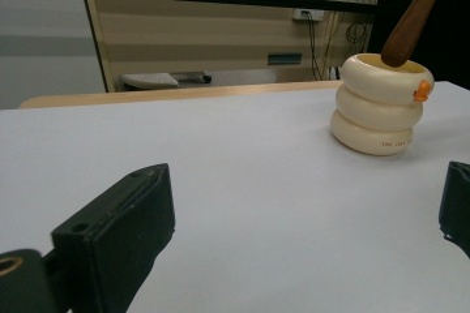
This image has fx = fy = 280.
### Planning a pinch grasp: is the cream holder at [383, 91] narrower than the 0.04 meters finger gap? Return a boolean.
False

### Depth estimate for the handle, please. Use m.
0.296

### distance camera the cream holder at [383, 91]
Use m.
0.289

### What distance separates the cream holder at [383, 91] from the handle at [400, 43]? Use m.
0.057

